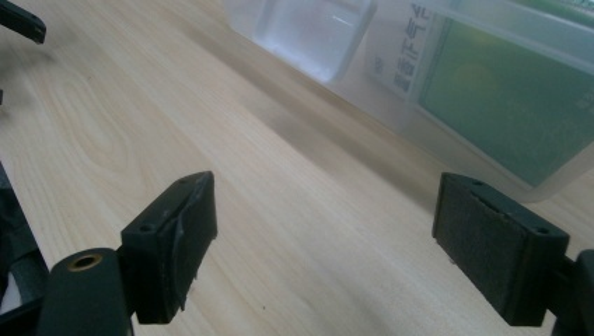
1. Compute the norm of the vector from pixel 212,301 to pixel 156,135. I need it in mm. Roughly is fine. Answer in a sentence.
As the crow flies, pixel 212,301 to pixel 156,135 is 132 mm.
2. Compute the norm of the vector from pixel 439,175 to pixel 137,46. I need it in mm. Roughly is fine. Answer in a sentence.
As the crow flies, pixel 439,175 to pixel 137,46 is 287 mm.
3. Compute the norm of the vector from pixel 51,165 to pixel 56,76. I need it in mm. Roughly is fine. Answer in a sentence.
As the crow flies, pixel 51,165 to pixel 56,76 is 107 mm.
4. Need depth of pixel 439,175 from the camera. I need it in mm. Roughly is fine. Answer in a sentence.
The depth of pixel 439,175 is 191 mm.
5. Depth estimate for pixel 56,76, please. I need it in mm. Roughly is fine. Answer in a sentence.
In this image, the depth of pixel 56,76 is roughly 277 mm.
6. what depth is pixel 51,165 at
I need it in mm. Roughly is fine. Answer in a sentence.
The distance from the camera to pixel 51,165 comes out to 221 mm.
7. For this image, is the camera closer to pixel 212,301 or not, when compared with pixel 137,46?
Yep.
